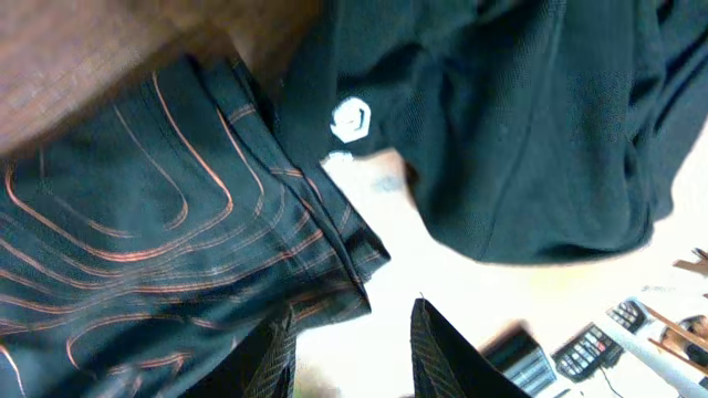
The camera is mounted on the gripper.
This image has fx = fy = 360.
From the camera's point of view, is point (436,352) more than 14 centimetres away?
Nope
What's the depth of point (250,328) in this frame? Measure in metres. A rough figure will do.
0.19 metres
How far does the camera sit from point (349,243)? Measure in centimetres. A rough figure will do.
19 centimetres
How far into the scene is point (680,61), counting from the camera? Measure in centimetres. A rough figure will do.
18 centimetres
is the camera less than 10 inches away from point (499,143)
Yep
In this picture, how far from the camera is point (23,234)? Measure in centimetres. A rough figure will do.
14 centimetres
